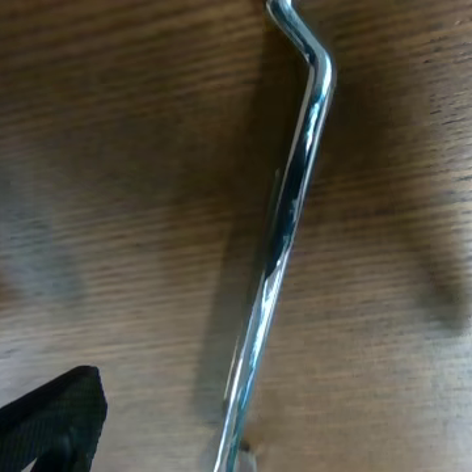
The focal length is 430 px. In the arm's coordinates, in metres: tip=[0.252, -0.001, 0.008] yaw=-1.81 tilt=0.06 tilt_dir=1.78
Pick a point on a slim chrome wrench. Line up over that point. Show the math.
Slim chrome wrench: at (291, 189)
Where the gripper would land: (304, 332)
Error right in the picture ~ -0.004 m
Error up in the picture ~ 0.040 m
Picture right, in the arm's axes = (cos(yaw), sin(yaw)) = (cos(-1.81), sin(-1.81)) = (-0.237, -0.972)
Picture up, in the arm's axes = (-sin(yaw), cos(yaw)) = (0.972, -0.237)
Move = error right * picture right + error up * picture up = -0.004 * (-0.237, -0.972) + 0.040 * (0.972, -0.237) = (0.040, -0.006) m
Target = tip + move = (0.252, -0.001) + (0.040, -0.006) = (0.292, -0.007) m
Length of the move = sqrt(0.040**2 + (-0.006)**2) = 0.040 m
Lined up already (within 0.02 m)? 0.040 >= 0.02, so no
